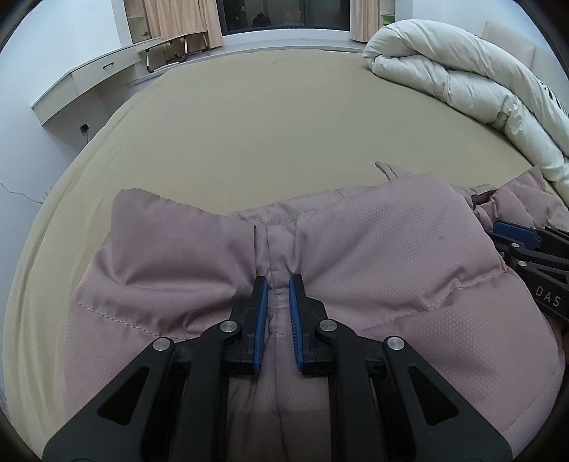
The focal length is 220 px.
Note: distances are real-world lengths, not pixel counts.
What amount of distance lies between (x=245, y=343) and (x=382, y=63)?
698 millimetres

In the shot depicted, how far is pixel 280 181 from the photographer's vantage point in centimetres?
21.0

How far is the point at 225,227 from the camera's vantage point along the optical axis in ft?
0.465

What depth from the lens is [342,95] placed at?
35.2 centimetres

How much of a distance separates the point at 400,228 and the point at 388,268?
0.092 feet

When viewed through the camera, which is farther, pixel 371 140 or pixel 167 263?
pixel 371 140

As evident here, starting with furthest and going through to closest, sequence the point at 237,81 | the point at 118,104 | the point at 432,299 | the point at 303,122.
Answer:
the point at 118,104 > the point at 237,81 > the point at 303,122 > the point at 432,299

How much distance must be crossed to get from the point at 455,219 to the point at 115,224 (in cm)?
24.9

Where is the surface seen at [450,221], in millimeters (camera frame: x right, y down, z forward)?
(120, -10, 123)

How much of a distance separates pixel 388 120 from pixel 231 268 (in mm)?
328

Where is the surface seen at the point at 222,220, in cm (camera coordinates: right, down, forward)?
(-4.2, -1.0, 14.4)

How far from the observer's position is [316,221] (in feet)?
0.465

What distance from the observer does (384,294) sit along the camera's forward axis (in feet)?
0.372

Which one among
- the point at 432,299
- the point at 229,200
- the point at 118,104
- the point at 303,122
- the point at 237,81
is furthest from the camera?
the point at 118,104

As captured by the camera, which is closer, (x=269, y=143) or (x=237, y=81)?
(x=269, y=143)

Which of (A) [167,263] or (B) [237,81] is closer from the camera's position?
(A) [167,263]

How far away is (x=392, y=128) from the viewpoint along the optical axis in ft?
0.894

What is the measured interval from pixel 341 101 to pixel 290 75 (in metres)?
0.227

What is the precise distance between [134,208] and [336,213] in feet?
0.462

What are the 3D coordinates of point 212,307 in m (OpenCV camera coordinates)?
(-0.042, 0.043, 0.117)

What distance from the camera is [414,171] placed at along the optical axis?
0.212m

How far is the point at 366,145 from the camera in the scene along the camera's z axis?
243mm

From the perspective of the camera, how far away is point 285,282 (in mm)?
130
